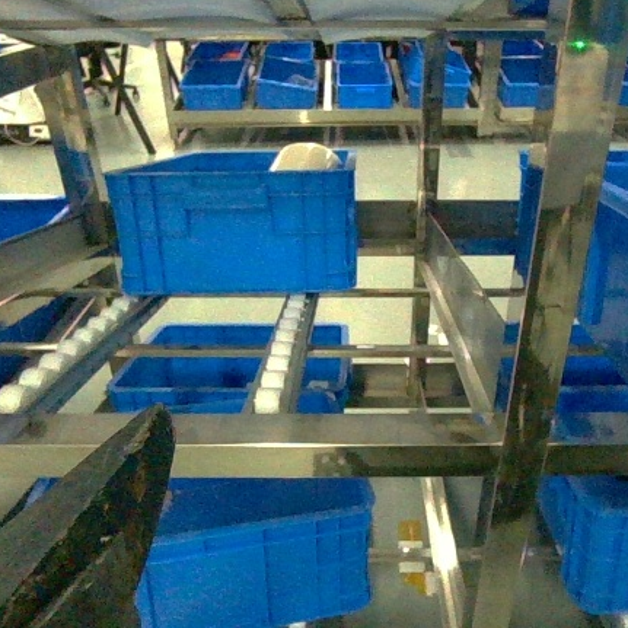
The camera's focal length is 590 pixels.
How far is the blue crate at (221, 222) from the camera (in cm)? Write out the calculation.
True size ≈ 30.4 cm
Endpoints: (117, 224), (355, 220)
Size in the image = √((355 - 117)² + (224 - 220)²) = 238 px
Depth = focal length · true size / size in the image = 590 · 30.4 / 238 = 75.4 cm
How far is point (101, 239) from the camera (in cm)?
111.6
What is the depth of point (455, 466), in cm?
48.7
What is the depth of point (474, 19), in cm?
78.8
